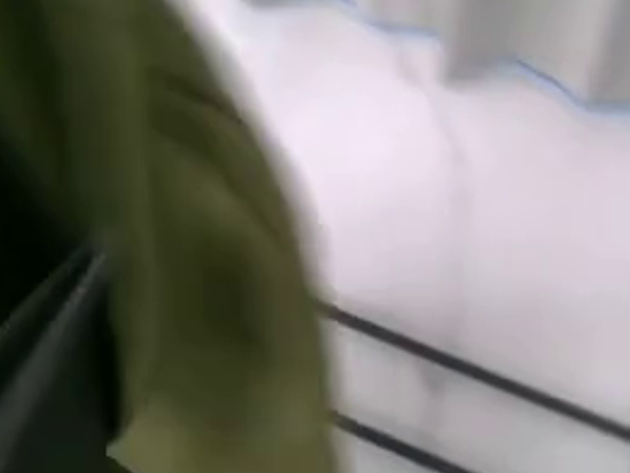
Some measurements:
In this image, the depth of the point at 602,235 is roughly 1.173 m.
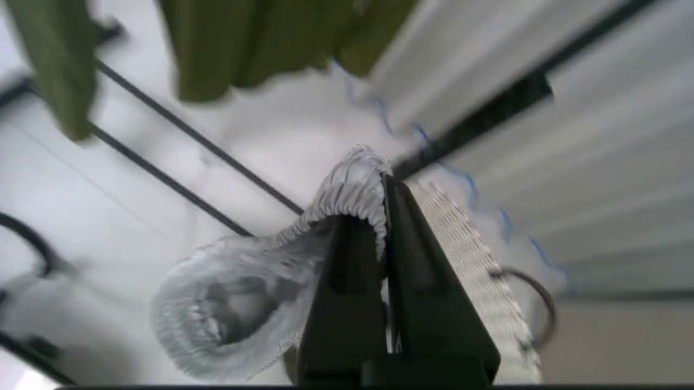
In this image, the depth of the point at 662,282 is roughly 1.194 m.
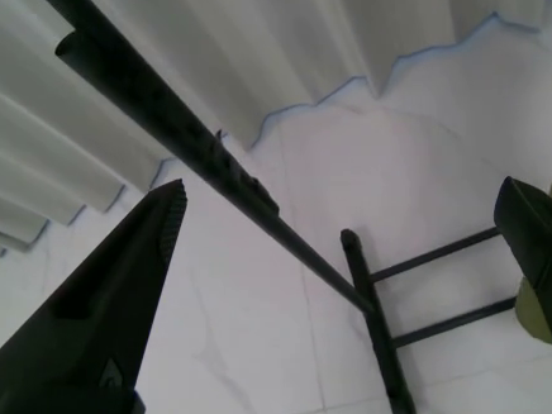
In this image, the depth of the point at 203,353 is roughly 0.981 m.
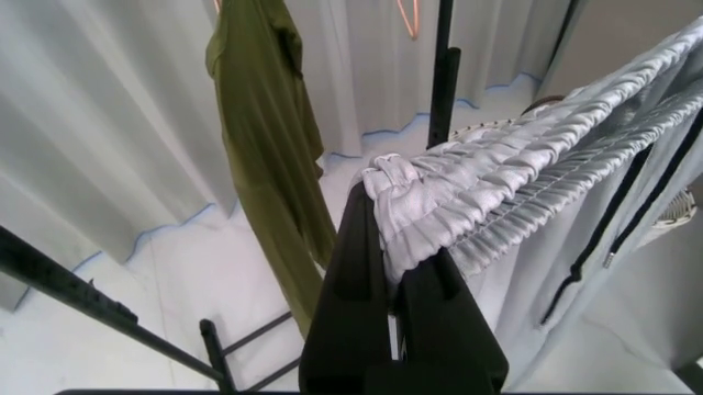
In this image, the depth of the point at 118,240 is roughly 1.265 m.
